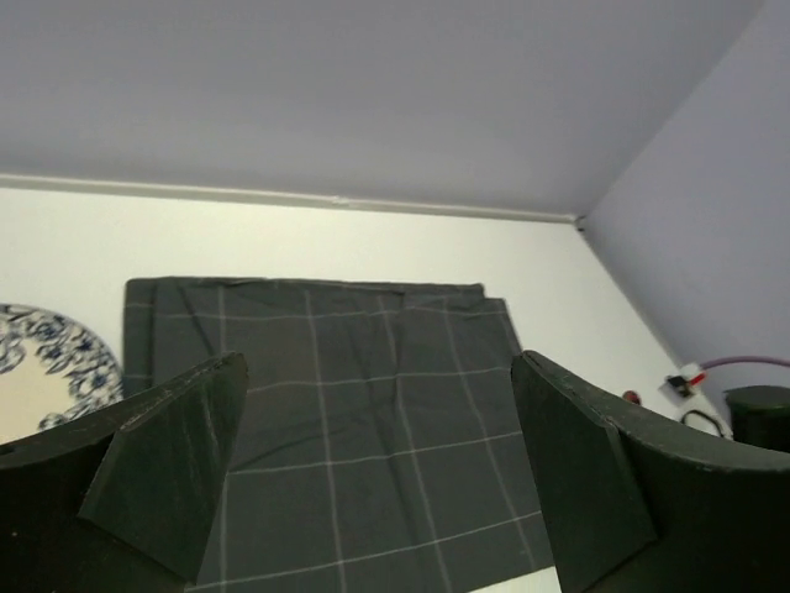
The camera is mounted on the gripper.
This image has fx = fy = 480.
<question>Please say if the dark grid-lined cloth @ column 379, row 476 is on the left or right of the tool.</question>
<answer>Left.</answer>
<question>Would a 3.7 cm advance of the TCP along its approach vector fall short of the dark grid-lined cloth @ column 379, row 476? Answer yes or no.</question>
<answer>Yes.</answer>
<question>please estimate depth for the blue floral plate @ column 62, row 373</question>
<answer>~42.6 cm.</answer>
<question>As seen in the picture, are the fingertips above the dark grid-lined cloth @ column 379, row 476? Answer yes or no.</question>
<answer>Yes.</answer>
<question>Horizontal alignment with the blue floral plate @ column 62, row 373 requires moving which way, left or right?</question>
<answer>Left.</answer>
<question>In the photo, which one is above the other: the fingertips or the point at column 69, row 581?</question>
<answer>The fingertips.</answer>
